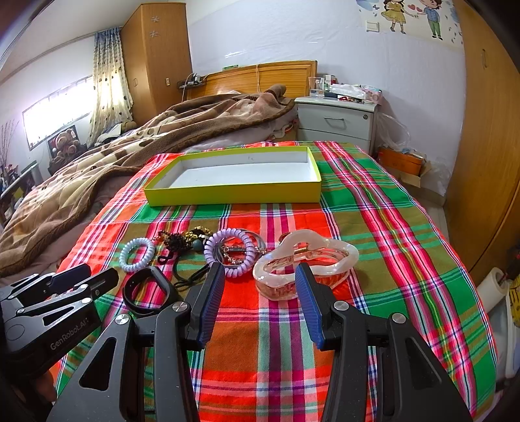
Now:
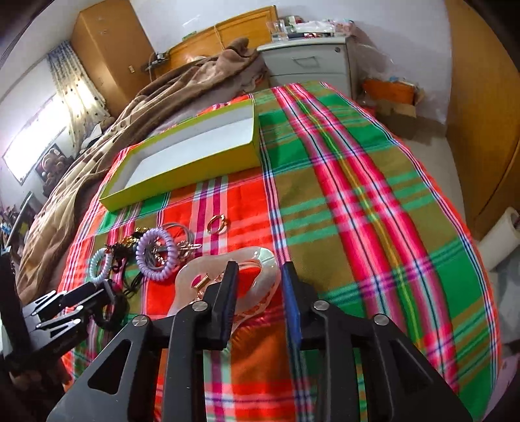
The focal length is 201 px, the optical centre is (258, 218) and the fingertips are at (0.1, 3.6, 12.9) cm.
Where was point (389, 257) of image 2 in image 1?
[416, 274]
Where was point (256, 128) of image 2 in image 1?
[317, 172]
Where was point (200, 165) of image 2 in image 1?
[264, 188]
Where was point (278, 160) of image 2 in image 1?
[333, 201]
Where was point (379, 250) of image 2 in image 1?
[410, 270]
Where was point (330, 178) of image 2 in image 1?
[373, 220]
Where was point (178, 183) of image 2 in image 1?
[238, 198]
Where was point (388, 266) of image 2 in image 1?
[416, 280]
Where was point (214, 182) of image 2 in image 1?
[279, 206]
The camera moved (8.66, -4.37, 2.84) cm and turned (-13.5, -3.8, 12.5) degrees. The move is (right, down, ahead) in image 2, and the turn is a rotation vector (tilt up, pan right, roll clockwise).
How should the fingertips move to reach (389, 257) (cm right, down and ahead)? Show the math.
Match in image 1: (416, 274)
Lens distortion: large, but it has little effect on this depth
Corrected for the turn = (416, 274) rotated by (13.5, 3.8, -12.5) degrees = (439, 189)
Shift in y = 189 - 257 = -68 px
Pixels from centre = 189 - 218 = -29 px
Depth = (focal length · move down - pixels from centre · move ahead) / shift = (201 · (-4.37) - (-29) · 2.84) / (-68) = (-878.37 - (-82.36)) / (-68) = -796.01 / (-68) = 11.7 cm
Right of the camera ≈ 9.2 cm
Down from the camera ≈ 2.7 cm
From the fingertips = (right, down, depth) - fingertips = (9.2, 2.7, 11.7) - (0.1, 3.6, 12.9) = (9.1, -0.9, -1.2) cm
Between the fingers? no
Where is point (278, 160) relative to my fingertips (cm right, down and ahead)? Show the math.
Match in image 1: (333, 201)
Lens distortion: too large to triangulate
Depth by eye ≈ 22.0 cm
Right of the camera ≈ 2.2 cm
Down from the camera ≈ -6.5 cm
From the fingertips = (right, down, depth) - fingertips = (2.2, -6.5, 22.0) - (0.1, 3.6, 12.9) = (2.1, -10.1, 9.1) cm
Between the fingers? no
